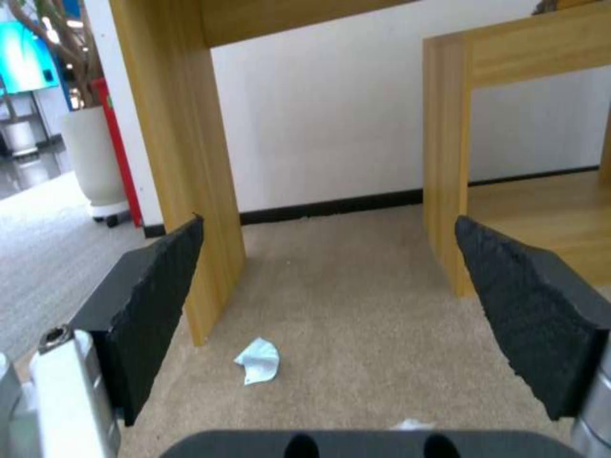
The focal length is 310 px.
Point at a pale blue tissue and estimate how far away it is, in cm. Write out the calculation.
Location: (259, 362)
Endpoints: (250, 343), (266, 381)
Size in pixels = √((266 − 250)² + (381 − 343)²) = 41 px
True size ≈ 9.8 cm
Depth = focal length × true size / size in pixels = 310 × 9.8 / 41 = 74.1 cm
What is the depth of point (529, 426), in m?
0.509
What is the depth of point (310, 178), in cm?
131.7
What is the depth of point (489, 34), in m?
0.633
